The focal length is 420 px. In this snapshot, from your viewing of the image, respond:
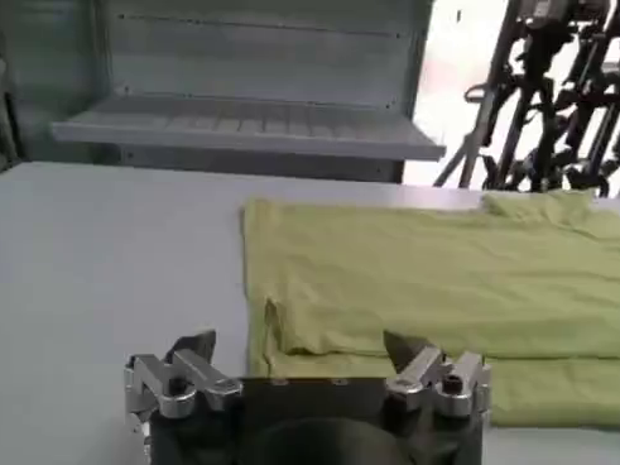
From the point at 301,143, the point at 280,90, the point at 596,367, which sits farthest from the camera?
the point at 280,90

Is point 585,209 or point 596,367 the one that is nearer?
point 596,367

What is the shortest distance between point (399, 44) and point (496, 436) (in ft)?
3.941

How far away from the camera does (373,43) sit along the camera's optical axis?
3.997ft

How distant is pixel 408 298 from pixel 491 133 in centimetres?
108.6

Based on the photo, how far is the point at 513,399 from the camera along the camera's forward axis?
0.249 m

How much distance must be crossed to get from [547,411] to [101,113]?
1.107 meters

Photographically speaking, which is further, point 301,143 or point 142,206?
point 301,143

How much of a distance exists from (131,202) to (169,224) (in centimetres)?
6.9

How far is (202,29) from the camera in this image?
1163 millimetres

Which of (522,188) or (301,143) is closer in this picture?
(301,143)

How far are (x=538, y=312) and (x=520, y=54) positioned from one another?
98.5cm

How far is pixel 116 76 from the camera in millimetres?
1191

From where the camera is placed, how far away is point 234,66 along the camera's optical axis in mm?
1211

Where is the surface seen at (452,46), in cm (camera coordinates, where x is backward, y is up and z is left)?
(-129.1, 55.9, -42.5)

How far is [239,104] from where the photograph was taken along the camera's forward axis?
1.196 metres

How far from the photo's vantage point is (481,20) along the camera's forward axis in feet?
4.198

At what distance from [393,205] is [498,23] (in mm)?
1086

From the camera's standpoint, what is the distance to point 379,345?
0.278m

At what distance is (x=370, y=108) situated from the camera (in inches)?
50.97

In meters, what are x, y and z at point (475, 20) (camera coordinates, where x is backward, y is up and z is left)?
(-1.283, 0.629, -0.488)

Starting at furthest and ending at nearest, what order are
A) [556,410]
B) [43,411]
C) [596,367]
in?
1. [596,367]
2. [556,410]
3. [43,411]

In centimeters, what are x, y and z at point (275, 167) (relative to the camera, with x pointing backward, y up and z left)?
(-131.2, 20.4, 11.0)
